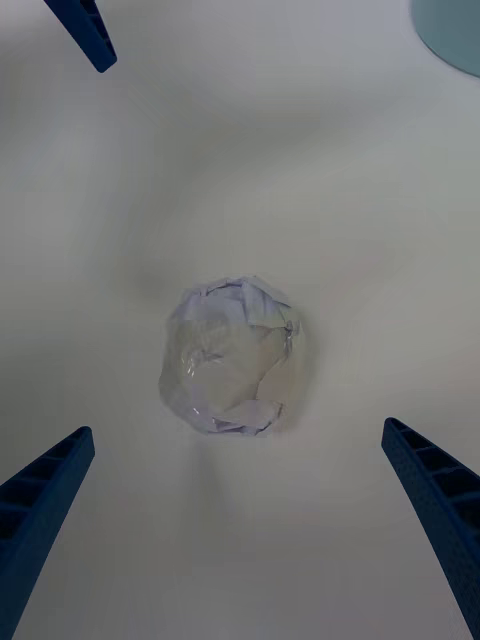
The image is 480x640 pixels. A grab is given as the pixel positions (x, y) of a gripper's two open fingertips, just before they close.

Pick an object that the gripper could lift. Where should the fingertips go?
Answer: [[149, 399], [310, 320]]

